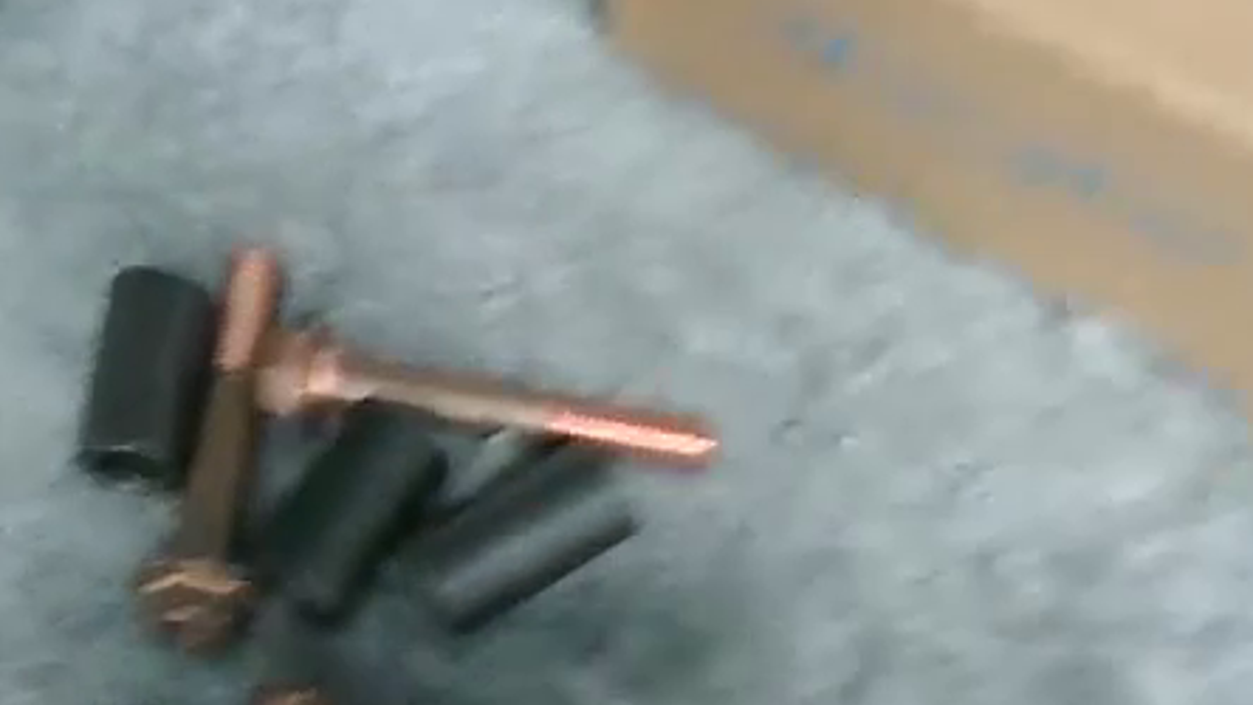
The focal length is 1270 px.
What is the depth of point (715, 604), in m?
0.201
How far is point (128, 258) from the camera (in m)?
0.226
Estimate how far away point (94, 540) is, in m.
0.204
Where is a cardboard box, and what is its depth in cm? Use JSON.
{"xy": [1104, 69], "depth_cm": 18.7}
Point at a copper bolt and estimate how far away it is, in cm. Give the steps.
Position in the image: (309, 373)
Endpoints: (261, 367), (706, 424)
Size in the image = sqrt((706 - 261)**2 + (424 - 367)**2) = 449 px
True size ~ 7.3 cm
Depth = focal length * true size / size in the image = 1270 * 7.3 / 449 = 20.6 cm
